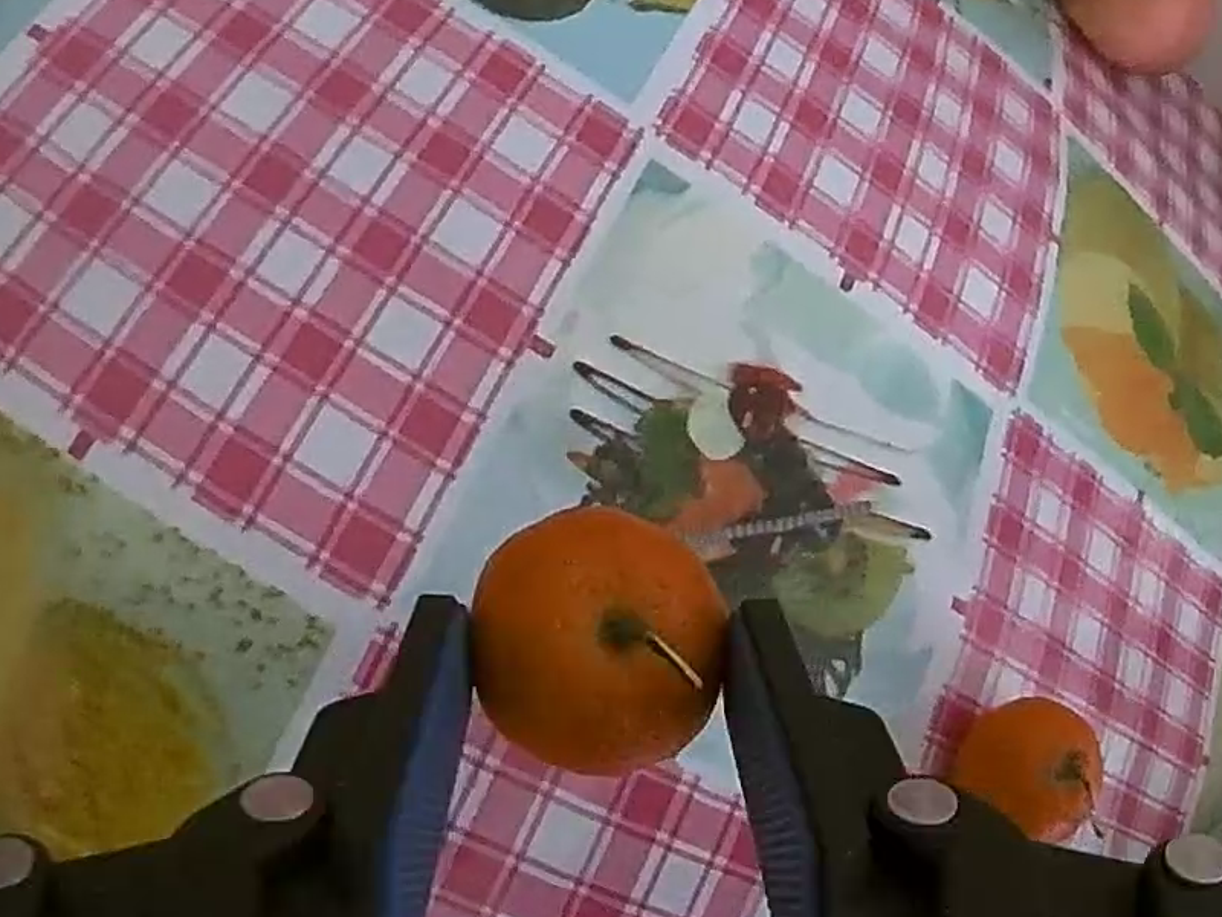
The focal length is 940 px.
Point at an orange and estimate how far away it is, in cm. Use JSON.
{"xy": [599, 625], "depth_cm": 11.5}
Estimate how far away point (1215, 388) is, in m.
0.286
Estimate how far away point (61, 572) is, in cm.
14.0
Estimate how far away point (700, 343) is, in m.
0.205
